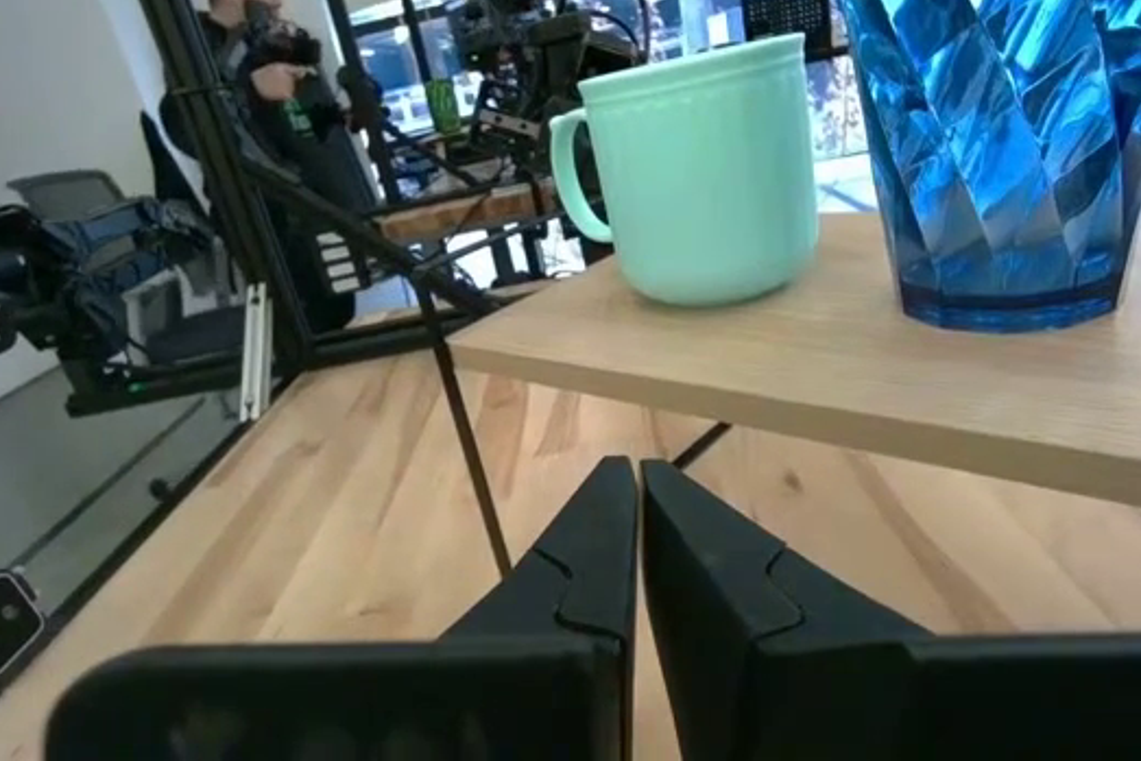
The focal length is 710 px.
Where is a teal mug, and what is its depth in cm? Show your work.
Location: (697, 118)
Opposite edges: (668, 62), (720, 303)
Apparent size = sqrt((720 - 668)**2 + (303 - 62)**2) = 247 px
Actual size ~ 8.6 cm
Depth = focal length * actual size / apparent size = 710 * 8.6 / 247 = 24.7 cm
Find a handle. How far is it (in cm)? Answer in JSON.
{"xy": [566, 125], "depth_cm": 31.5}
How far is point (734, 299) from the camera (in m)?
0.27
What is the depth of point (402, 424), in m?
0.61
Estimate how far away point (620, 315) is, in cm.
29.0
